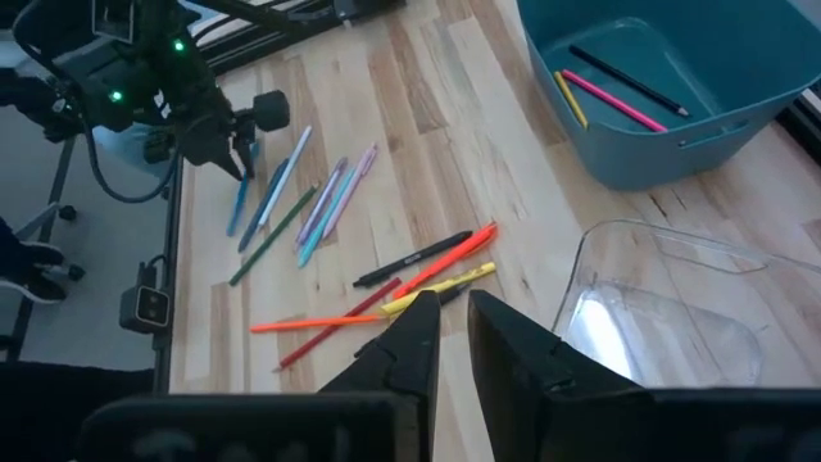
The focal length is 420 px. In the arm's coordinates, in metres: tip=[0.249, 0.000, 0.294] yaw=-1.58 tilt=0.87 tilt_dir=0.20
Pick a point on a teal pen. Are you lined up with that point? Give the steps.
Teal pen: at (314, 238)
Where the gripper would land if lowered straight down: (508, 409)
Error right in the picture ≈ -0.210 m
Error up in the picture ≈ 0.198 m
Picture right, in the arm's axes = (cos(yaw), sin(yaw)) = (cos(-1.58), sin(-1.58)) = (-0.009, -1.000)
Picture up, in the arm's axes = (-sin(yaw), cos(yaw)) = (1.000, -0.009)
Move = error right × picture right + error up × picture up = -0.210 × (-0.009, -1.000) + 0.198 × (1.000, -0.009) = (0.200, 0.208) m
Goal = tip + move = (0.249, 0.000) + (0.200, 0.208) = (0.449, 0.208) m
Distance to move = √(0.200² + 0.208²) = 0.289 m
Lined up (within 0.02 m)? 0.289 ≥ 0.02, so no
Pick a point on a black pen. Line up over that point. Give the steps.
Black pen: at (380, 275)
Where the gripper would land if lowered straight down: (508, 409)
Error right in the picture ≈ -0.124 m
Error up in the picture ≈ 0.141 m
Picture right, in the arm's axes = (cos(yaw), sin(yaw)) = (cos(-1.58), sin(-1.58)) = (-0.009, -1.000)
Picture up, in the arm's axes = (-sin(yaw), cos(yaw)) = (1.000, -0.009)
Move = error right × picture right + error up × picture up = -0.124 × (-0.009, -1.000) + 0.141 × (1.000, -0.009) = (0.142, 0.123) m
Goal = tip + move = (0.249, 0.000) + (0.142, 0.123) = (0.391, 0.123) m
Distance to move = √(0.142² + 0.123²) = 0.188 m
Already lined up (within 0.02 m)? 0.188 ≥ 0.02, so no
